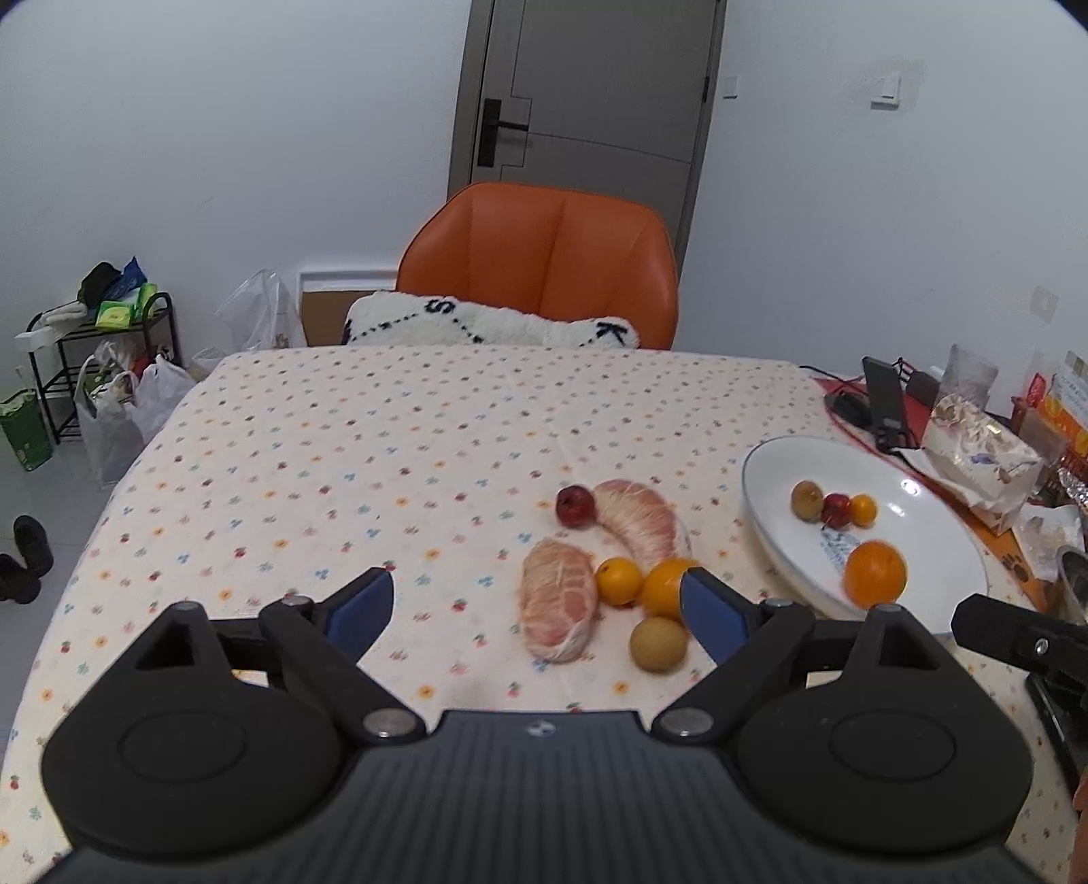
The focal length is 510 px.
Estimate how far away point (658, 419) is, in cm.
44.3
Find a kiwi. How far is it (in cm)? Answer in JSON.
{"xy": [659, 640], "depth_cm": 21.7}
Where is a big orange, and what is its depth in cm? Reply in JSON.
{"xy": [874, 575], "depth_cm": 24.5}
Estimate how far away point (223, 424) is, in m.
0.349
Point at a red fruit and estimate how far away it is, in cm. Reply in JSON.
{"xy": [576, 508], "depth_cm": 29.8}
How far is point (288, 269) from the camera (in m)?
1.492
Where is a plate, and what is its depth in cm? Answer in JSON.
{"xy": [946, 569], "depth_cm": 27.4}
